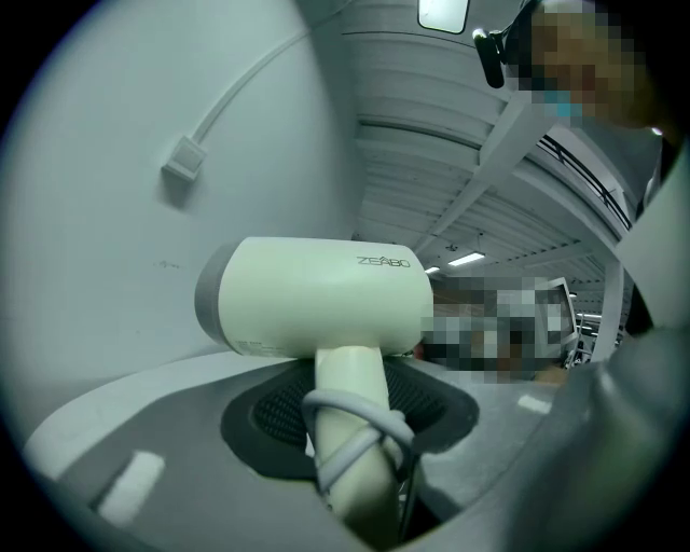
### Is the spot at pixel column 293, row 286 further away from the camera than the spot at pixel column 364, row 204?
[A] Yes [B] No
B

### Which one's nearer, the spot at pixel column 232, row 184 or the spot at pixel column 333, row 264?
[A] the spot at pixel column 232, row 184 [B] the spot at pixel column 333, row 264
B

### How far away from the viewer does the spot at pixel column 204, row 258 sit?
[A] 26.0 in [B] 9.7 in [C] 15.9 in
C

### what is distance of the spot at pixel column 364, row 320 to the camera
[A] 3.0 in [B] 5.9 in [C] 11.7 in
A

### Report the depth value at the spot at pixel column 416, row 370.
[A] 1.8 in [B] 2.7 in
B

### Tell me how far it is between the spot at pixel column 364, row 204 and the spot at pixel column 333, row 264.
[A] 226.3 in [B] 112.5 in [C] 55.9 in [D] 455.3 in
B

